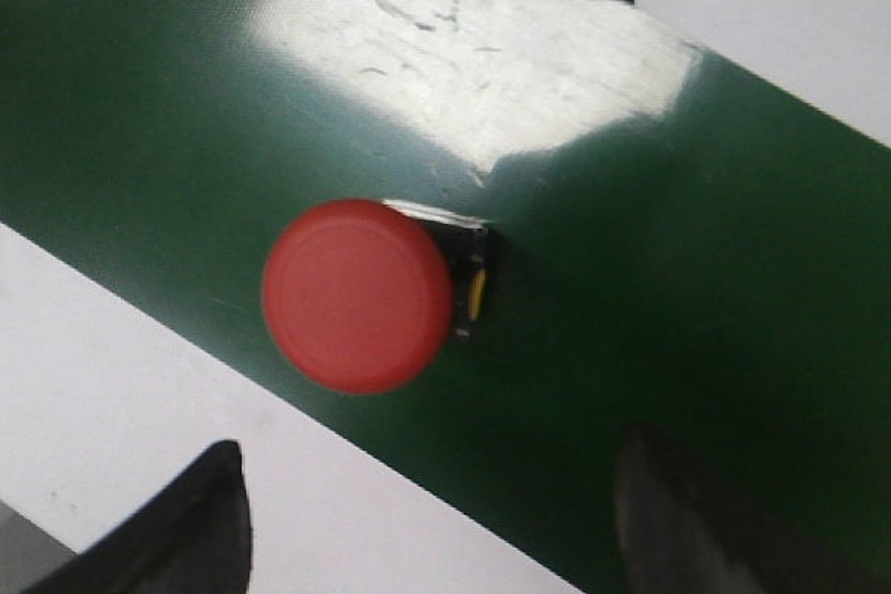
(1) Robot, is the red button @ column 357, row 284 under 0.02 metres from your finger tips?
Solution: No
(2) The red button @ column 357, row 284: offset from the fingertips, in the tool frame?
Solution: Left: 0.015 metres, up: 0.025 metres and forward: 0.027 metres
